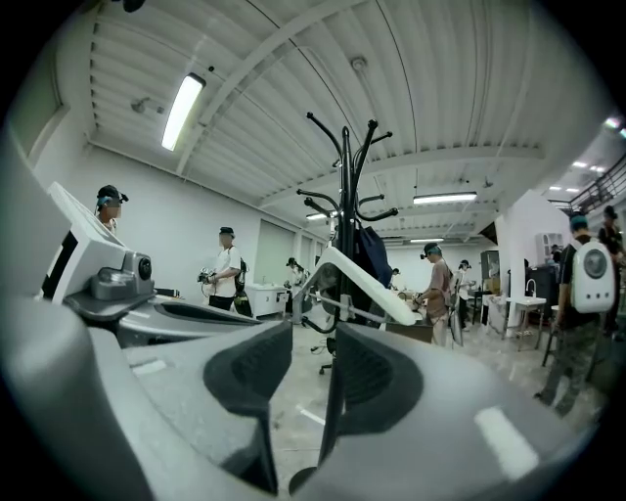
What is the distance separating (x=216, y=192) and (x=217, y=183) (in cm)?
23.9

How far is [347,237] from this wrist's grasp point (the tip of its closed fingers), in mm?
307

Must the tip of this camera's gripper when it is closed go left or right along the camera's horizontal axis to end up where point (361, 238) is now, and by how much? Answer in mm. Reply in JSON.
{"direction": "right", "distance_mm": 131}

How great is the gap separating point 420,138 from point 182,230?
13.364 ft

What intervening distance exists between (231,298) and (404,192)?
3.541 metres

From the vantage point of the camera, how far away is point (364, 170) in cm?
203.4

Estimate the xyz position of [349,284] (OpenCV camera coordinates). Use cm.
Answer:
(8.8, 8.3, 36.0)

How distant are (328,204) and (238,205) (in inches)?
85.28

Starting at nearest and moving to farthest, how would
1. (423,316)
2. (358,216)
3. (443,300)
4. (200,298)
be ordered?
(358,216)
(443,300)
(423,316)
(200,298)

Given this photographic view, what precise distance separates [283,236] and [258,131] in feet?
9.797

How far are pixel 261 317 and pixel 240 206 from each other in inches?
106.02

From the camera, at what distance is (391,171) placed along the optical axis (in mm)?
1868

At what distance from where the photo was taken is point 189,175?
6.968ft

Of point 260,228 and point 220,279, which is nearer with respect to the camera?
point 220,279

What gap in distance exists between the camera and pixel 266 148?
6.172 feet

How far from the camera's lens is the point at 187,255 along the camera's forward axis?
2268 millimetres

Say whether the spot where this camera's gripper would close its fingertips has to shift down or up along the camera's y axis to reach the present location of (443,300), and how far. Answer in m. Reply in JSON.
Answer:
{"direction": "down", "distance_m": 0.480}

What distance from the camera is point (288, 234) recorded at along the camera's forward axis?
4.488 m

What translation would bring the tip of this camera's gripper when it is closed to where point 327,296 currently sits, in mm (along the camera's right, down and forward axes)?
(45, 85, 325)

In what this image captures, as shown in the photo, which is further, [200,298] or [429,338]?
[200,298]

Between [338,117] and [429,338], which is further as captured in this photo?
[338,117]

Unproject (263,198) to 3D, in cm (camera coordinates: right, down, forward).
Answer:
(-125.2, -130.9, 341.8)

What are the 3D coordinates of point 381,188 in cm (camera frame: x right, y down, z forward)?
(133.2, -124.1, 263.8)

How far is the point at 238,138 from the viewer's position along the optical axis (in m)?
1.654

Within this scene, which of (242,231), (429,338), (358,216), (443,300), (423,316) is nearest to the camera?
(358,216)

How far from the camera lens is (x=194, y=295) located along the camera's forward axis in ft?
7.464

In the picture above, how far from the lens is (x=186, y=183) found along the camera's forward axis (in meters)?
2.229
